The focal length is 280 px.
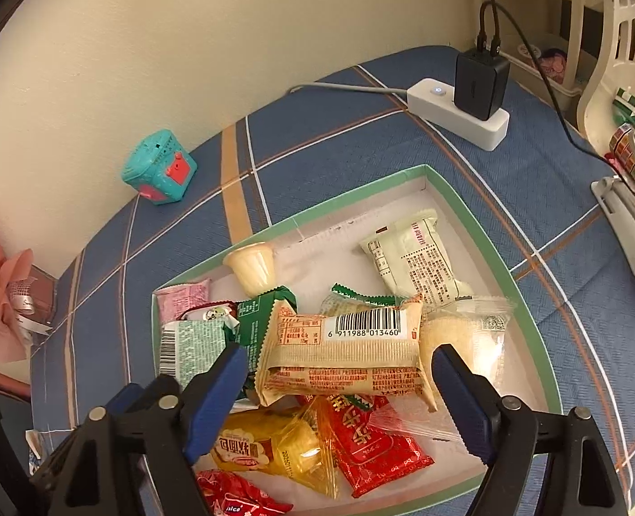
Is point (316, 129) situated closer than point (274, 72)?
Yes

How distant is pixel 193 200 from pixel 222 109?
0.164m

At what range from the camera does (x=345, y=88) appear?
33.2 cm

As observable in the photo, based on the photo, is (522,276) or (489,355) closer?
(489,355)

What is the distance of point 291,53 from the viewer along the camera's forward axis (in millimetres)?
332

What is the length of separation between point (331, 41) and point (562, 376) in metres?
0.491

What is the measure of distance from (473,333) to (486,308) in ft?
0.087

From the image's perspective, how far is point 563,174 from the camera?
18.5 centimetres

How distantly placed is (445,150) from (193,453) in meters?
0.293

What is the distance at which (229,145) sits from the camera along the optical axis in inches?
14.24

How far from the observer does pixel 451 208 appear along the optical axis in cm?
19.7

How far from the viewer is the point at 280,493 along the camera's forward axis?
0.155m

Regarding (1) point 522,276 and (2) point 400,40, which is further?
(2) point 400,40

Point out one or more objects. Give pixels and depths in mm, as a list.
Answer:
- tray (482,272): 175 mm
- barcoded biscuit pack (346,354): 123 mm

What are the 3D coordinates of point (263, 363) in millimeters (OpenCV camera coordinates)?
(-31, 59, 145)

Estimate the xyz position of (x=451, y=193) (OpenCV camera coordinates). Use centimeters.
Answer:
(10.1, -5.0, 18.9)

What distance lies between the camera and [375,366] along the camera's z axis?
11.7cm

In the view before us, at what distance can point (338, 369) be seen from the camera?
122mm
